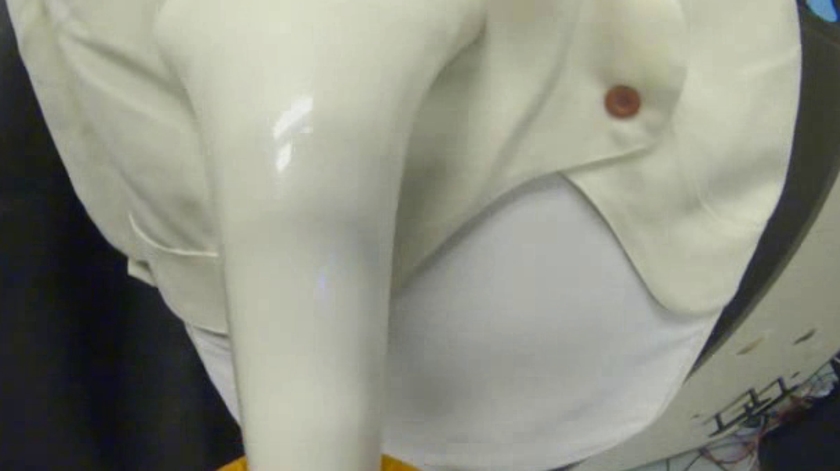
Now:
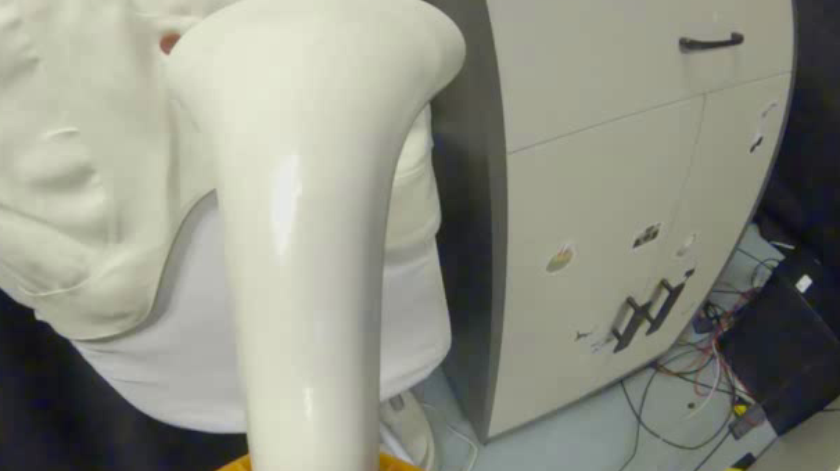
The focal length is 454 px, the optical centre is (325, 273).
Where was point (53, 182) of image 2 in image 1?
hidden
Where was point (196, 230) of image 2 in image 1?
[492, 220]
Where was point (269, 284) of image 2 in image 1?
moved
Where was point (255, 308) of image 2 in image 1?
moved
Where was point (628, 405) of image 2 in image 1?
out of view
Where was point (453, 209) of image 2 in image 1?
hidden
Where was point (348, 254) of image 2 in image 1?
moved
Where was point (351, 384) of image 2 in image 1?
moved
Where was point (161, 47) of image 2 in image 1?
out of view
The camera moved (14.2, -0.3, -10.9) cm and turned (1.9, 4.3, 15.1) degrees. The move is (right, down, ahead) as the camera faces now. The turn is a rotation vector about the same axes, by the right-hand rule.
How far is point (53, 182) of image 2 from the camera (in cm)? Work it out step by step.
Same point in image 1: hidden, so can't triangulate
Depth by eye ≈ 26.8 cm
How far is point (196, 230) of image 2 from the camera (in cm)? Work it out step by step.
Same point in image 1: (492, 220)
Lens distortion: too large to triangulate
Depth by eye ≈ 30.7 cm
